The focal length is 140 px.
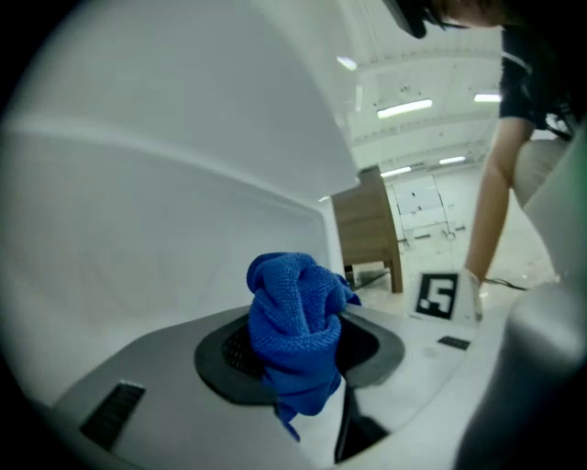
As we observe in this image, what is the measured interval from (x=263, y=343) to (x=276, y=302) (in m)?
0.02

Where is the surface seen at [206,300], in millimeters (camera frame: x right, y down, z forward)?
(-124, 94, 164)

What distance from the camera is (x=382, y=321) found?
2.50 inches

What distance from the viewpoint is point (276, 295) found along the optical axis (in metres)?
0.07

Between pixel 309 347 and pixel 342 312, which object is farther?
pixel 342 312

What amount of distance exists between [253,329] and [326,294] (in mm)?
46

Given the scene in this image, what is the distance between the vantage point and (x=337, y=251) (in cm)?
15.4

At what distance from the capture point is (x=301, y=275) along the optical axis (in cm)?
8.2

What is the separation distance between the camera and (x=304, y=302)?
0.242 ft

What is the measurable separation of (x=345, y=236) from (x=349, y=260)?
0.480 ft

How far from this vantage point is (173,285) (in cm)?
14.1

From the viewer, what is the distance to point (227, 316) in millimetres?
76

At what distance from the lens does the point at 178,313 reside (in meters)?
0.14

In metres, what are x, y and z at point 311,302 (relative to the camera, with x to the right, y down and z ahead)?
(0.009, 0.039, 0.074)

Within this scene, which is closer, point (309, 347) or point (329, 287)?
point (309, 347)

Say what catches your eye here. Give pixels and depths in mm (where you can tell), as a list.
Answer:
- white inner wall [184, 212]
- cloth [295, 322]: 65 mm

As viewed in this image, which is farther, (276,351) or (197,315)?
(197,315)

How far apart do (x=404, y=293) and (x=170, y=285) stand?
3.078ft
